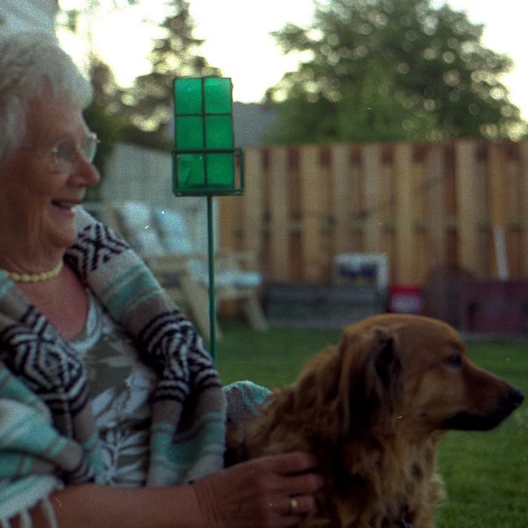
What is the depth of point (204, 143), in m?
1.77
